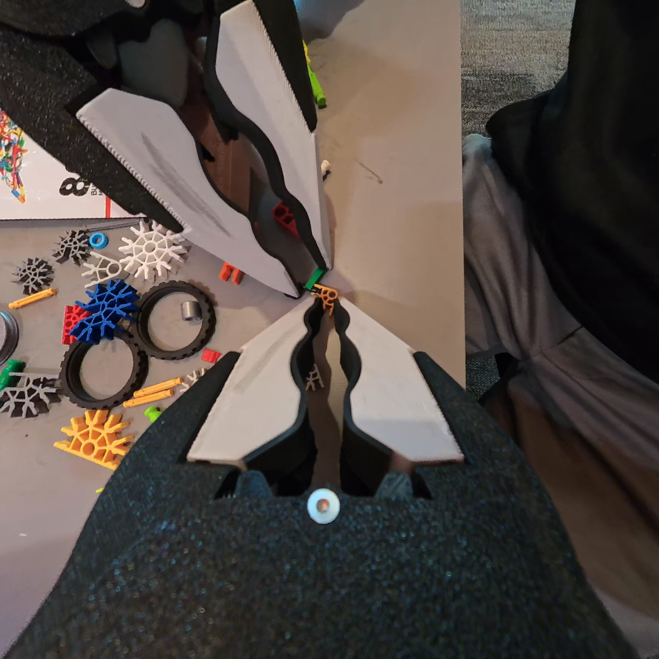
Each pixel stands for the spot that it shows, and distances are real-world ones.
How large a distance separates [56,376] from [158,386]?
0.06m

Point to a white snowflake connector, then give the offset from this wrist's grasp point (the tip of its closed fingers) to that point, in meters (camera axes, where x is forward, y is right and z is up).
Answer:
(153,249), offset (0.014, -0.106, 0.032)

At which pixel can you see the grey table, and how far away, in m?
(43, 499), 0.142 m

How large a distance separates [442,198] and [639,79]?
12.6cm

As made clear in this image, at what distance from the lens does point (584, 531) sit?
0.21m

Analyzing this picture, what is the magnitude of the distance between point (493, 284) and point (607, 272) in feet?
0.25

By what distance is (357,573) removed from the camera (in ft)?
0.14

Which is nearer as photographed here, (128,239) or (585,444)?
(128,239)

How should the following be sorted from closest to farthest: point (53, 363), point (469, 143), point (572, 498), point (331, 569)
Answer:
point (331, 569) → point (53, 363) → point (572, 498) → point (469, 143)

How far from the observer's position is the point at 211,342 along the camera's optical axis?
154 millimetres

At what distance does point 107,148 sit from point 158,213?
21 mm

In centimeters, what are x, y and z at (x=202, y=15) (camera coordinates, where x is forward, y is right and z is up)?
(8.9, -4.1, 10.1)

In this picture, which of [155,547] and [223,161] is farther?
[223,161]

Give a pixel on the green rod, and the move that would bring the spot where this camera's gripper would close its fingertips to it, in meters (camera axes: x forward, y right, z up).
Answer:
[315, 277], offset (0.002, -0.008, 0.013)

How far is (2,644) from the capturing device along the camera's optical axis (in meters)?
0.13

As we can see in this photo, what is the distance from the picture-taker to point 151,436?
68 mm

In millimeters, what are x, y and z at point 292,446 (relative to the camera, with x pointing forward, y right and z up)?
(69, -9, -29)

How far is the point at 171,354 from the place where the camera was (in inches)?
5.77

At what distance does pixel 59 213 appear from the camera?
0.542 feet

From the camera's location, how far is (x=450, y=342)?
0.486 ft
